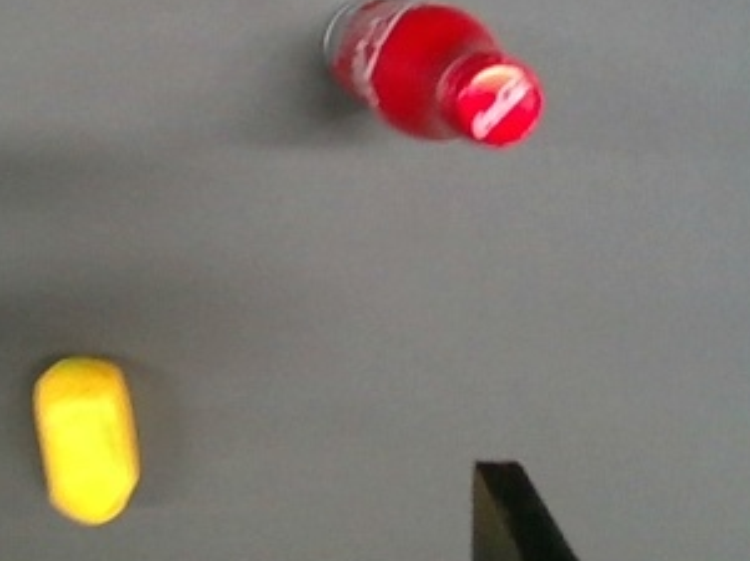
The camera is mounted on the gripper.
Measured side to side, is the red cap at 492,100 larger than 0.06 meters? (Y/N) N
